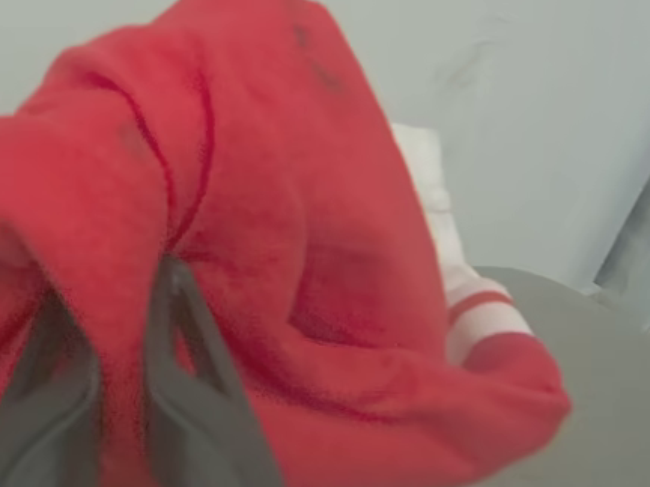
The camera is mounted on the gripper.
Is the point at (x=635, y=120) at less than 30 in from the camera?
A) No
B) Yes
A

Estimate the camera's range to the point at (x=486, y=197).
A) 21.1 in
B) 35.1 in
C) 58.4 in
B

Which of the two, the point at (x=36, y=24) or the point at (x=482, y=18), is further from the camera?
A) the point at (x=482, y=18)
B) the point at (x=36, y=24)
A

